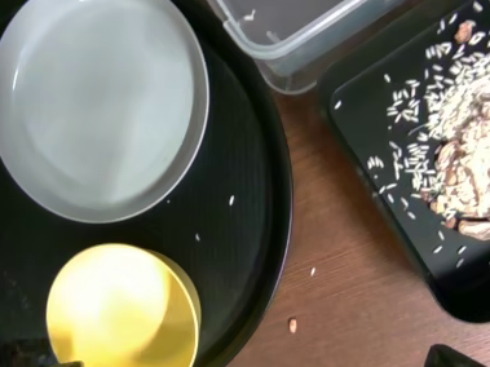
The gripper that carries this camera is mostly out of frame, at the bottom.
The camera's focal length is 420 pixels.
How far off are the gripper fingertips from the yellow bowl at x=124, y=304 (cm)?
Approximately 25.8cm
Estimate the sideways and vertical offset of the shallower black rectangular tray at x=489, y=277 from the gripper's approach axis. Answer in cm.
18.1cm right; 8.6cm down
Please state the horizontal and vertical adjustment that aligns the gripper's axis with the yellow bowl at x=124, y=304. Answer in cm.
7.8cm left; 13.8cm down
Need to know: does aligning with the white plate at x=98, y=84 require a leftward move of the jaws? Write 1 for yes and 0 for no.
1
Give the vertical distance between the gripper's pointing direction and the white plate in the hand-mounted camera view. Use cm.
2.4cm up
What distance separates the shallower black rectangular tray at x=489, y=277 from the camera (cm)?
Approximately 28.1cm
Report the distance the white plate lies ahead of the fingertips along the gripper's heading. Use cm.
Approximately 27.1cm
